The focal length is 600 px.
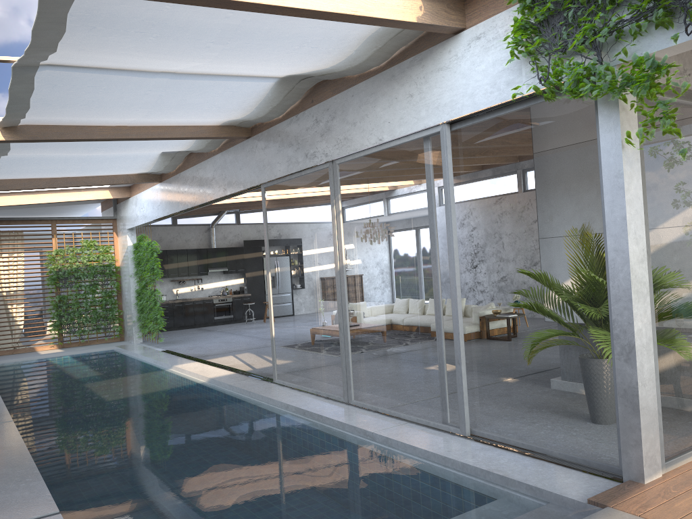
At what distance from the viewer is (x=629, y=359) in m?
3.90

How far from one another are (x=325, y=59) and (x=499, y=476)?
388 cm

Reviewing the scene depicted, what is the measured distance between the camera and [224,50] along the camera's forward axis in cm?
495

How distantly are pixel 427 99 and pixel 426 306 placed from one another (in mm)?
1878

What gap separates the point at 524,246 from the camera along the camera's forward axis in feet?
15.3

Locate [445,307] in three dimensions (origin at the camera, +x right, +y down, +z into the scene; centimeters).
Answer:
(88, 43, 533)

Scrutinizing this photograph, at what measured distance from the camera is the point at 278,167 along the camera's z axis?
7.79 m

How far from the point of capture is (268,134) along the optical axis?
7966 mm

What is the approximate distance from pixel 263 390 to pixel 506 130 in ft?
15.4

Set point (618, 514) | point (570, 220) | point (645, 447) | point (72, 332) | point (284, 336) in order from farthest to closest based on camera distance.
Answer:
point (72, 332), point (284, 336), point (570, 220), point (645, 447), point (618, 514)

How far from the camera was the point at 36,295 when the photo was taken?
19.3 metres

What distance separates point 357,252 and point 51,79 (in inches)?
133

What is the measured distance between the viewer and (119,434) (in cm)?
626

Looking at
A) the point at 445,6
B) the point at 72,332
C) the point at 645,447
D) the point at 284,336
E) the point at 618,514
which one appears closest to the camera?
the point at 618,514

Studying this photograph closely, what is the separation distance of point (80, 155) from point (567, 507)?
865 centimetres

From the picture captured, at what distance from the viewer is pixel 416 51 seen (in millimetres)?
5486

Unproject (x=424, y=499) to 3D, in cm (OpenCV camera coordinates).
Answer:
(53, 163, 407)

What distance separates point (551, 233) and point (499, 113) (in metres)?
1.08

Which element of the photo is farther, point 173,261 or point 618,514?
point 173,261

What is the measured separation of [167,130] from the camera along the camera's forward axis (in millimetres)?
7802

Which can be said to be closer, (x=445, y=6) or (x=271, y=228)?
(x=445, y=6)

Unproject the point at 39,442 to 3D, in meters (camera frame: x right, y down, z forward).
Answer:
(-3.14, 1.88, 6.14)

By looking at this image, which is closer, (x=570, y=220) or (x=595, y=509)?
(x=595, y=509)
